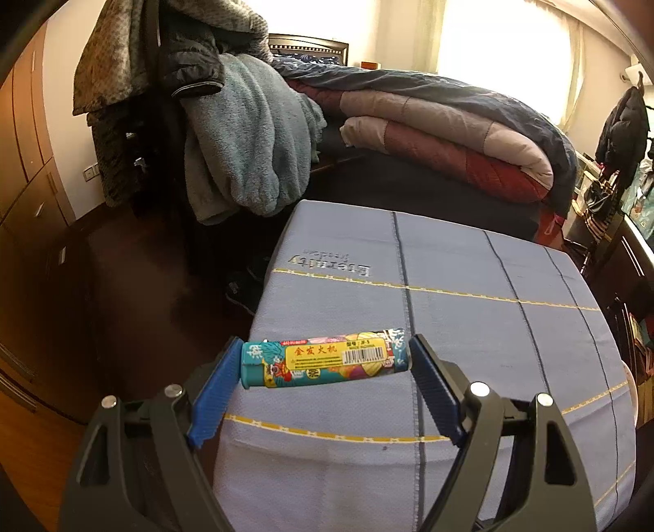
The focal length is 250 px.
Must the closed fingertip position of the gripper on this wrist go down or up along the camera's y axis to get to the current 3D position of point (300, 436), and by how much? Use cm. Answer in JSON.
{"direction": "down", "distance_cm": 8.4}

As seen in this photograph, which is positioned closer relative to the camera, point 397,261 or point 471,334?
point 471,334

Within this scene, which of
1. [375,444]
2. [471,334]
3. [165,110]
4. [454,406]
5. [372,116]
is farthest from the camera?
[372,116]

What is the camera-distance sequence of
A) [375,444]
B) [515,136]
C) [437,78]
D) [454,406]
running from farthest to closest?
[437,78] → [515,136] → [375,444] → [454,406]

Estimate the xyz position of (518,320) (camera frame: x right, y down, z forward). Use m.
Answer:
(0.230, 0.059, 0.237)

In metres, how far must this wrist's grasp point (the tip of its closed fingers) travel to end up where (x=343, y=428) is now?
0.087

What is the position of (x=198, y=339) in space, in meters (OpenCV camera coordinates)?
(-0.434, 0.226, 0.740)

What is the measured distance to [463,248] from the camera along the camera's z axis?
325 millimetres

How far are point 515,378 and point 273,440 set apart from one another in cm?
23.3

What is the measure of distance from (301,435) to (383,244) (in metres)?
0.238

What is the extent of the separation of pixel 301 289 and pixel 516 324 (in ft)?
0.843

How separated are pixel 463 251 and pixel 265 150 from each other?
0.365 metres

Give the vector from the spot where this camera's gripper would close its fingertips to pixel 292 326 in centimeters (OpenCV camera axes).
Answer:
(-3.2, 1.4, 9.1)

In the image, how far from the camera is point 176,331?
2.463 ft

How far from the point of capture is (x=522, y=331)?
22.5cm

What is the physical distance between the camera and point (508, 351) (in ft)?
0.683

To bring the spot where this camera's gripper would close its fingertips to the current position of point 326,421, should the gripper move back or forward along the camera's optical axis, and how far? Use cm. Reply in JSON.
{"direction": "forward", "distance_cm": 3.4}

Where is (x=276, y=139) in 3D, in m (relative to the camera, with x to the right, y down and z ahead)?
(-0.101, -0.262, 0.442)

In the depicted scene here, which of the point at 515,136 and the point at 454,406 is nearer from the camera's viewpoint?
the point at 454,406

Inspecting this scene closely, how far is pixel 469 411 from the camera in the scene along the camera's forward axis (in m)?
0.063

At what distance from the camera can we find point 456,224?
369 mm

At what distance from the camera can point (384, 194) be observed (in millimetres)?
640

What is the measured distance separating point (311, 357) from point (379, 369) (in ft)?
0.102

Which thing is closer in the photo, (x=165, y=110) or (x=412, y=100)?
(x=165, y=110)

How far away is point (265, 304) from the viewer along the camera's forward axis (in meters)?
0.238

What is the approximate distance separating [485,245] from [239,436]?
40.0 centimetres

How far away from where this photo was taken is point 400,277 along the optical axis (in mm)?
276
